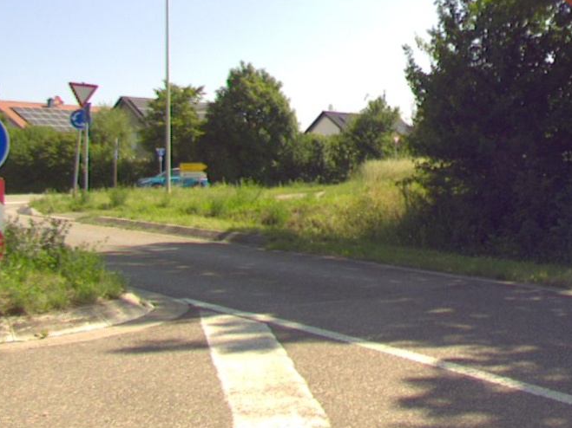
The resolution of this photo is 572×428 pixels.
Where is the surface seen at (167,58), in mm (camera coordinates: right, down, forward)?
(-4552, -6034, 35472)

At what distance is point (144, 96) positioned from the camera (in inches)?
2549

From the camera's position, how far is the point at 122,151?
7042 centimetres

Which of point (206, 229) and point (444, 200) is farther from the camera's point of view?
point (444, 200)

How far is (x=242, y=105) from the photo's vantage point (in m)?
62.9

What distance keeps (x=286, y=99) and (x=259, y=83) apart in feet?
8.38

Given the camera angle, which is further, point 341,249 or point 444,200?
point 444,200

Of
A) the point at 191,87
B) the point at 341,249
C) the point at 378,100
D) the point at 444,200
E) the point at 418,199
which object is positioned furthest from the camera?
the point at 378,100

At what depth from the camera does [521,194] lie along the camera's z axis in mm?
16563

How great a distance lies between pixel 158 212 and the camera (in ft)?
69.6

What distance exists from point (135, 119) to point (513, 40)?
64.5 metres

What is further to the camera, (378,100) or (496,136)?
(378,100)

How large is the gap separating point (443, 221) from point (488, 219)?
71.3 inches

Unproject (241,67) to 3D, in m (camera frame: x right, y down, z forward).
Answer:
(-3.06, -10.47, 64.45)

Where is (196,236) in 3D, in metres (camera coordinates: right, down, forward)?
(-1.50, 0.36, 16.15)

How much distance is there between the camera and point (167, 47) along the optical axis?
116 feet

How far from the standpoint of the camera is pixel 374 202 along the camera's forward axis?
2049 centimetres

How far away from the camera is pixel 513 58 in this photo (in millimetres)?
17194

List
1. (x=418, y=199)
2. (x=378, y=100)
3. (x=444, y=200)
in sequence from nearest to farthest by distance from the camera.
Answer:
(x=444, y=200) → (x=418, y=199) → (x=378, y=100)

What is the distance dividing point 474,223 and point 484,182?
810 millimetres

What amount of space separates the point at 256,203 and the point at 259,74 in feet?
147

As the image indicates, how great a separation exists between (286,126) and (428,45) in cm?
4467

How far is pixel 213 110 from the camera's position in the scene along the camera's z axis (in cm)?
6362
